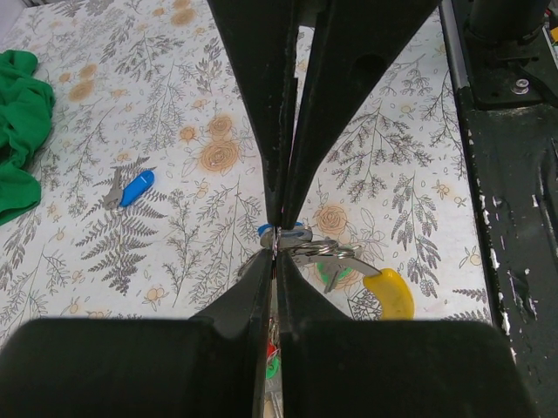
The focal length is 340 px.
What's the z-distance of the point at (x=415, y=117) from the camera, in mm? Approximately 324 millimetres
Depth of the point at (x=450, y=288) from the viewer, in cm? Approximately 24.8 centimetres
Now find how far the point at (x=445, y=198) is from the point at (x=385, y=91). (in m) Approximately 0.134 metres
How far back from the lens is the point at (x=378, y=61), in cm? Approximately 7.7 centimetres
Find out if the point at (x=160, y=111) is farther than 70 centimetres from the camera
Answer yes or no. No
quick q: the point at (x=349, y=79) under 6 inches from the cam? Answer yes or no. Yes
